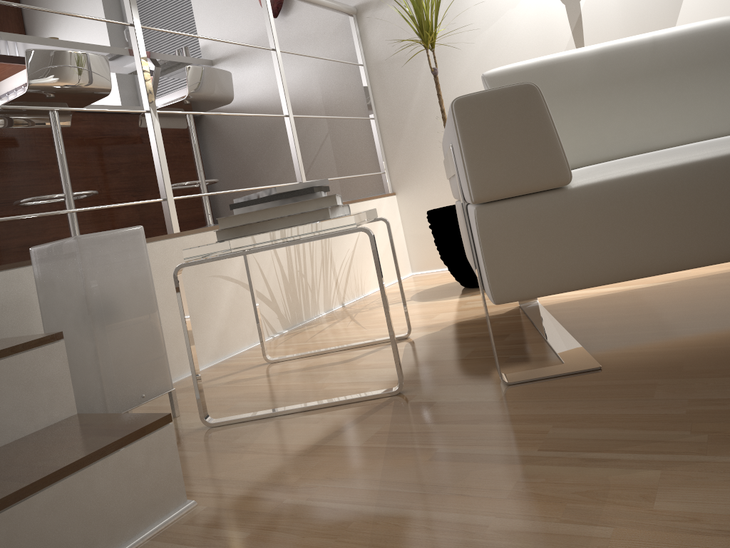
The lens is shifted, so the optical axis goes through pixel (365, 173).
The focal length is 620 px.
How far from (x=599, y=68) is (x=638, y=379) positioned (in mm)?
926

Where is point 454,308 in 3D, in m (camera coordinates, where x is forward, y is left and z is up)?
(2.18, -0.31, -0.47)

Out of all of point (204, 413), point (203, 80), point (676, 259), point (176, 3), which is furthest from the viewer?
point (176, 3)

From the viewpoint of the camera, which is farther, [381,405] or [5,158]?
[5,158]

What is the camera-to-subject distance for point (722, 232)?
1090mm

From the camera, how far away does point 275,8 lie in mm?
3631

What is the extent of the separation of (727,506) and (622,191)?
535 millimetres

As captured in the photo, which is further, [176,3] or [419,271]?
[176,3]

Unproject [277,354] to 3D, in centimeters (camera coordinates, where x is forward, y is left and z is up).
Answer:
(203, 28, -58)

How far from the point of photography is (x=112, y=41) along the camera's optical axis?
14.8ft

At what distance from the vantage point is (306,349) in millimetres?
2012

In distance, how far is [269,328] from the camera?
233cm

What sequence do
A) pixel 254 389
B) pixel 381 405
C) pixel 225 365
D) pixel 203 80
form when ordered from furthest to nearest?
1. pixel 203 80
2. pixel 225 365
3. pixel 254 389
4. pixel 381 405

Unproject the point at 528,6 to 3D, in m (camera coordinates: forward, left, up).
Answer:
(2.95, -0.77, 0.79)

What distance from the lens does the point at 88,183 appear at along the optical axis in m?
3.26

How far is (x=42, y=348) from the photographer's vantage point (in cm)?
110

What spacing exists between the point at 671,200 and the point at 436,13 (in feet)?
5.56

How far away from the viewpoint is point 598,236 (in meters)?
1.11

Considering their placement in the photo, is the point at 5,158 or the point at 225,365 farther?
the point at 5,158

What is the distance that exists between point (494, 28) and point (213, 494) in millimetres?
2524

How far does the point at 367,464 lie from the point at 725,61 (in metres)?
1.43

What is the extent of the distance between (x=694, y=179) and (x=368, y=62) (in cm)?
246

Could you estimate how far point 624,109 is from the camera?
171cm
